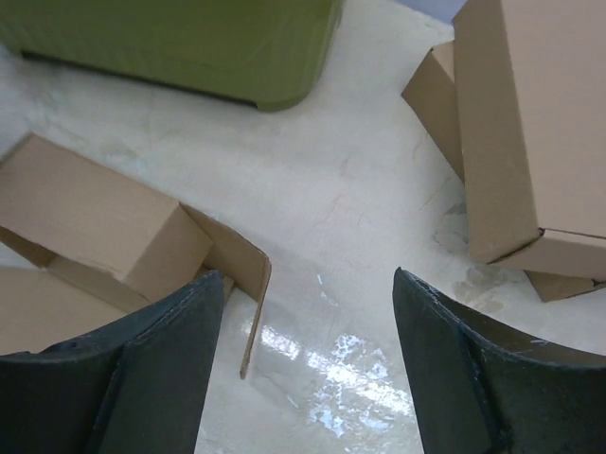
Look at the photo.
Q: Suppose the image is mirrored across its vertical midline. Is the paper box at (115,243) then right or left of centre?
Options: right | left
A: right
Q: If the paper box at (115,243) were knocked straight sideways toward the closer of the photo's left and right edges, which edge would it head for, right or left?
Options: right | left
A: left
